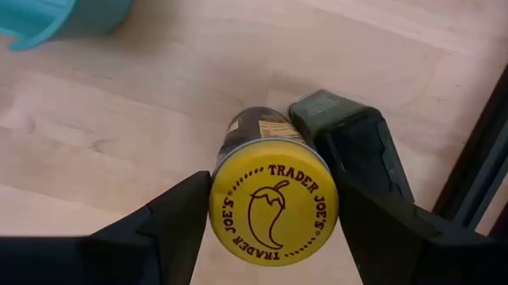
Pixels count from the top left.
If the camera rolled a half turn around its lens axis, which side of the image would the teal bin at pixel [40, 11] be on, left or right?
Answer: right
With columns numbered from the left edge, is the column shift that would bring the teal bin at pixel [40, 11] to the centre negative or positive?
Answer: positive
